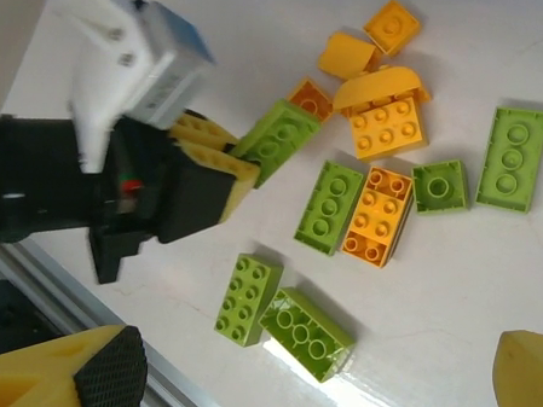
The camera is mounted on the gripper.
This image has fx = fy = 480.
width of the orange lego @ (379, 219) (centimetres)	3.4
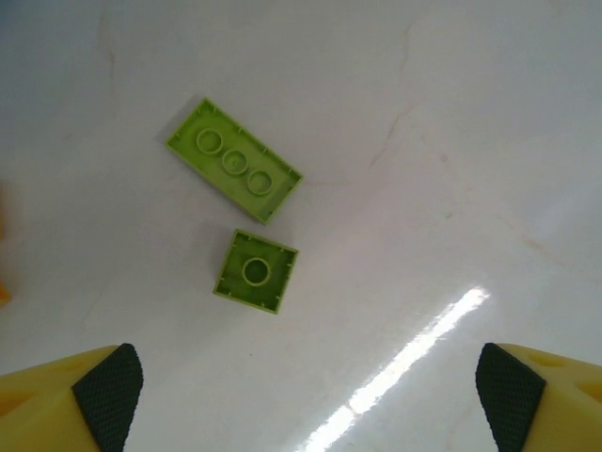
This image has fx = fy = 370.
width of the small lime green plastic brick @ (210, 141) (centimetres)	3.2
